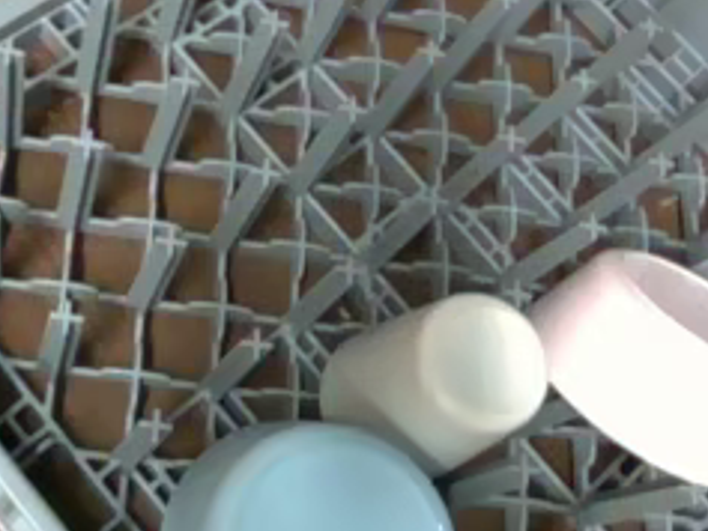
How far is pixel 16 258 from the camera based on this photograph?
44.6cm

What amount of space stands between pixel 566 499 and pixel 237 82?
0.264 metres

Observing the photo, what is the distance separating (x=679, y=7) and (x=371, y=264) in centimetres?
25.3

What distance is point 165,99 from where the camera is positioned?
0.480 m

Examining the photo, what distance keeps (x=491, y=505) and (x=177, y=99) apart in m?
0.249

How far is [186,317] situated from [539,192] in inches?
8.23

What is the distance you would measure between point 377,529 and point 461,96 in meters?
0.276

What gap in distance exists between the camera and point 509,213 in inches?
21.32

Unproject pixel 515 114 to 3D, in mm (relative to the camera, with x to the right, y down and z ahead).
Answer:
(85, -83, 569)

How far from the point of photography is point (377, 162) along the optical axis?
0.524m

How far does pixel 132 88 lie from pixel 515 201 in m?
0.212

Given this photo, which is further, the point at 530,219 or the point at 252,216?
the point at 530,219

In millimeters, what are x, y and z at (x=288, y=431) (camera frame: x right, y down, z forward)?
(-26, 63, 370)

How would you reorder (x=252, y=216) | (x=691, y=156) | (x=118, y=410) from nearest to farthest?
(x=118, y=410) → (x=252, y=216) → (x=691, y=156)

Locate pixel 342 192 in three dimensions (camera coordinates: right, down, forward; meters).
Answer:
(-0.008, -0.037, 0.509)

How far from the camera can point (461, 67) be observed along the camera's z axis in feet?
1.833

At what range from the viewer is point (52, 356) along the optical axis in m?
0.430

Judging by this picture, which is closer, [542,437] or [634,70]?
[542,437]

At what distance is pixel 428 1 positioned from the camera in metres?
0.575

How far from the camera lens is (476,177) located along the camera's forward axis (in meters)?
0.536

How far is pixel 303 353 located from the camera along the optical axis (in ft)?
1.543

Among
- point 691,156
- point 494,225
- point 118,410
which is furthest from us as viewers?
point 691,156

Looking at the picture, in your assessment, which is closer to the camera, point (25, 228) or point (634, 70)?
point (25, 228)
